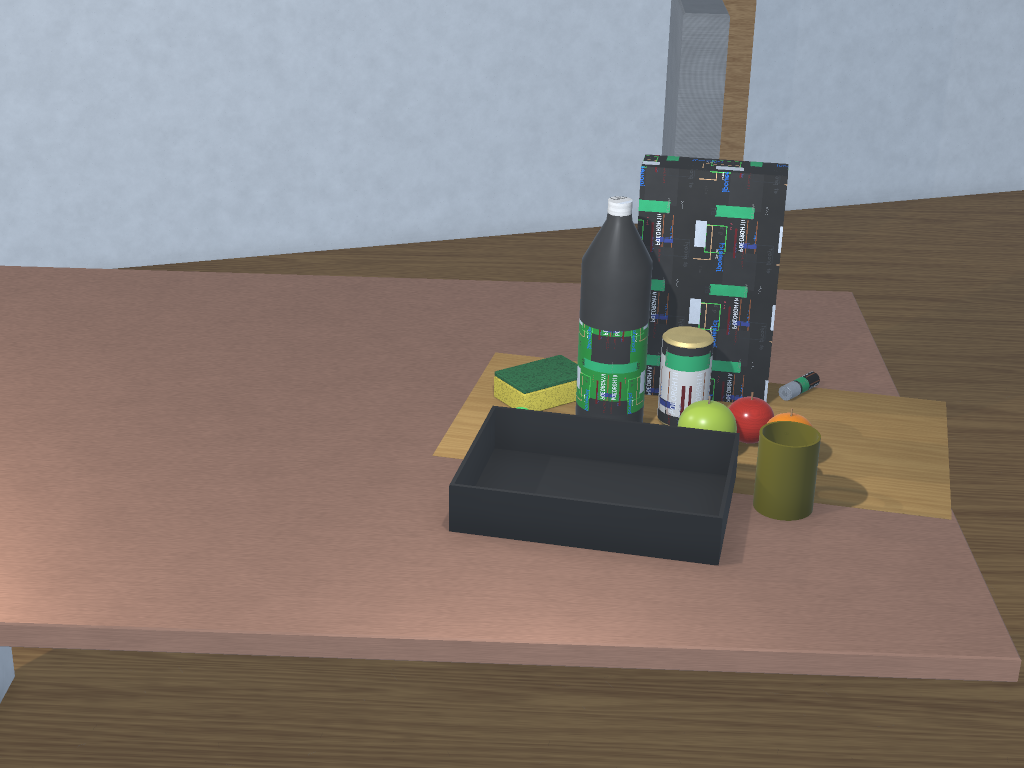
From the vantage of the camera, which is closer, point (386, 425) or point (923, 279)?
point (386, 425)

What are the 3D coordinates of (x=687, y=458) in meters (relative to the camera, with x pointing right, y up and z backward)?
(0.216, -0.092, -1.968)

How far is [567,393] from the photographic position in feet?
7.036

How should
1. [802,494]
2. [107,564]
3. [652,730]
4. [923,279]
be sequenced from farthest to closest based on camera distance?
[923,279]
[652,730]
[802,494]
[107,564]

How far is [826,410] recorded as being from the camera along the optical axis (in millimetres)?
2152

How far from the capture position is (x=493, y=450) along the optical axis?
6.606 ft

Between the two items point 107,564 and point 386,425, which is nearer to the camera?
point 107,564

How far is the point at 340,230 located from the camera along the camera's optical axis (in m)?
5.077

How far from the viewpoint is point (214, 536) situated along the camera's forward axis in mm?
1809

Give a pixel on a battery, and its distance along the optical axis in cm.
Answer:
(799, 386), 218.1 cm

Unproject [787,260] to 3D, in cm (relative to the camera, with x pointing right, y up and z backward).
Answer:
(87.7, 39.3, -509.5)

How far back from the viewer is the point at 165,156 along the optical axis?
15.770 ft

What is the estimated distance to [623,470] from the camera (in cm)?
197.2

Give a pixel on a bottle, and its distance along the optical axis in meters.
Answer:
(614, 319), 1.976 meters

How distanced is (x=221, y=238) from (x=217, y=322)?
103.89 inches

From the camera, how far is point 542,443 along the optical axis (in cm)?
200.2

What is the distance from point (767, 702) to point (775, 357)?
86.2cm

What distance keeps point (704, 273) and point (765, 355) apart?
14.1cm

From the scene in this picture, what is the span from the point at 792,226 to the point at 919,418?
334.8 cm
